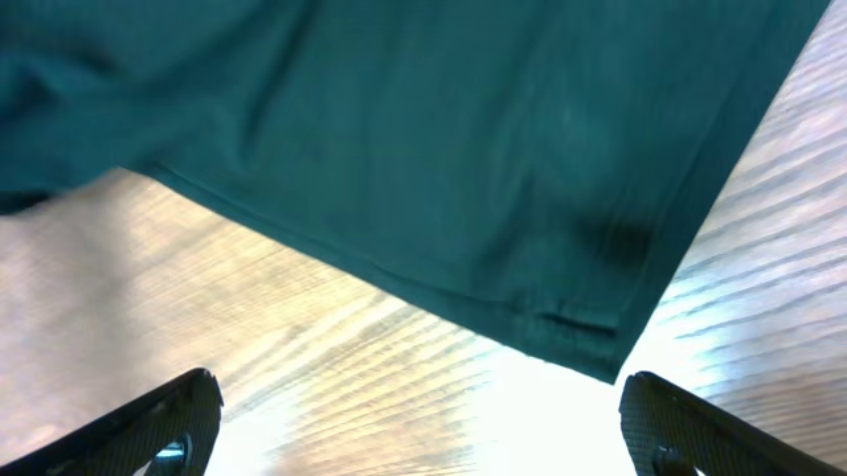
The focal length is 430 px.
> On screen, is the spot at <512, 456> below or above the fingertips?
below
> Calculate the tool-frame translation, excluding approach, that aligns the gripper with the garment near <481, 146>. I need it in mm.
30 right, 23 up
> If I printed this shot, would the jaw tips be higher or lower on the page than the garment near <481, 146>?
lower
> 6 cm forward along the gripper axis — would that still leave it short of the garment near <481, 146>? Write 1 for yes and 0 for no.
1
